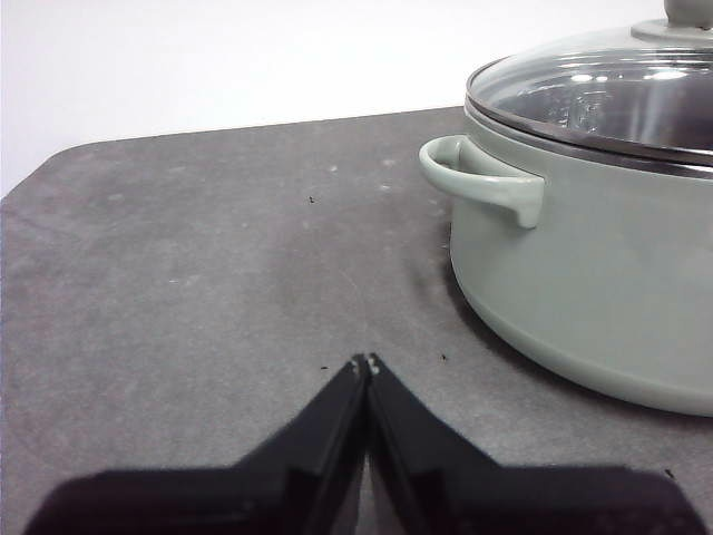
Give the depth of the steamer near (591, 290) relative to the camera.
Approximately 22 centimeters
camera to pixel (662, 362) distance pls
Approximately 22 centimeters
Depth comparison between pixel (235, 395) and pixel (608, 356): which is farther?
Pixel (235, 395)
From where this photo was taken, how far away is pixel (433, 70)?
Approximately 75 centimeters
